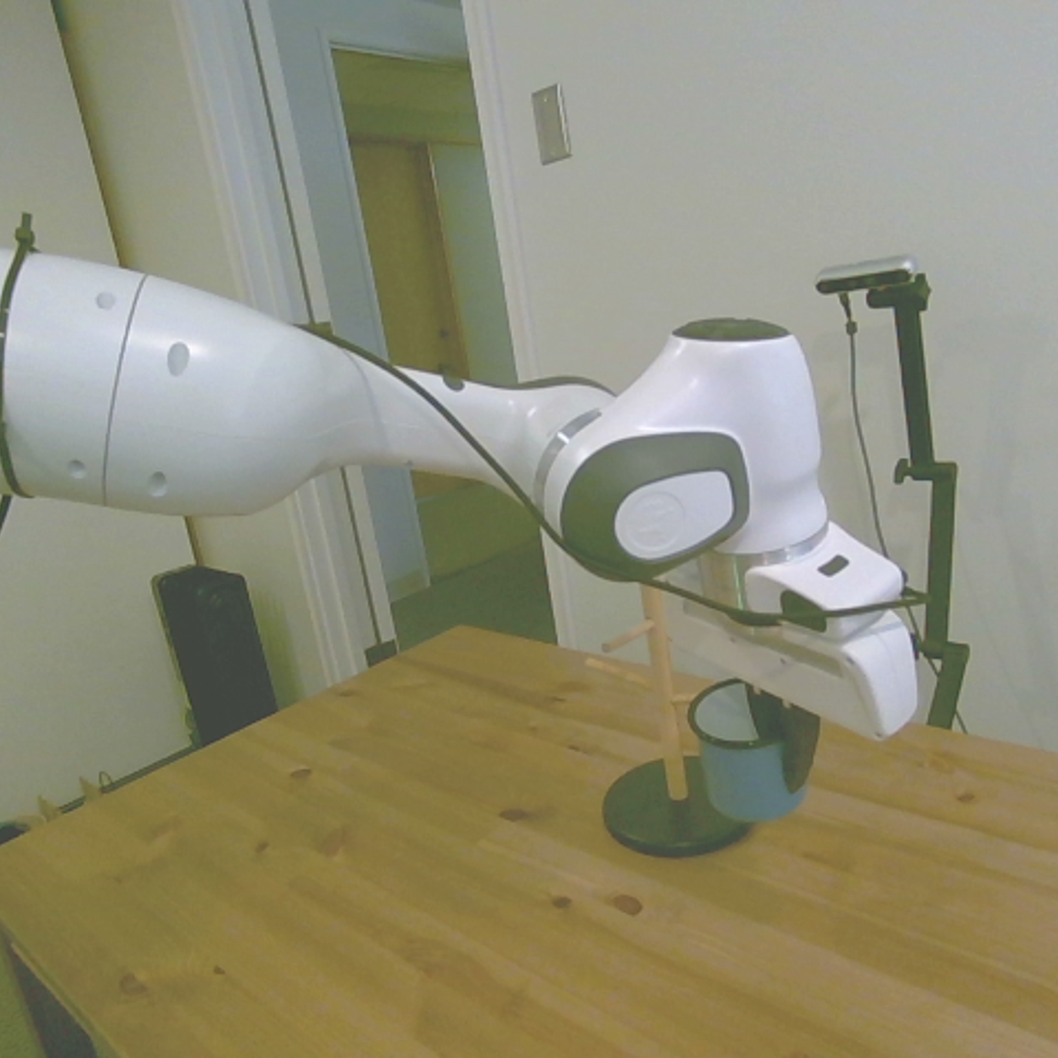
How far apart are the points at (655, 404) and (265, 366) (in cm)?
20.1
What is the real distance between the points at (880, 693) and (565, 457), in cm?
23.0
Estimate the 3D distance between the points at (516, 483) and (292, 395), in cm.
18.6
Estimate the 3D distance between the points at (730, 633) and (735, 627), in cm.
0.7
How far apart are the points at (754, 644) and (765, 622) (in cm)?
3.7
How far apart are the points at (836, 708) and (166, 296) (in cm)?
43.6
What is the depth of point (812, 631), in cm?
52.0
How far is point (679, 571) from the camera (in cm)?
62.2
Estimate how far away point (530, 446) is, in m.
0.531
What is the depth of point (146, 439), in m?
0.364
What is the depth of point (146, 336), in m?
0.361
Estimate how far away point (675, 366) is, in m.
0.482
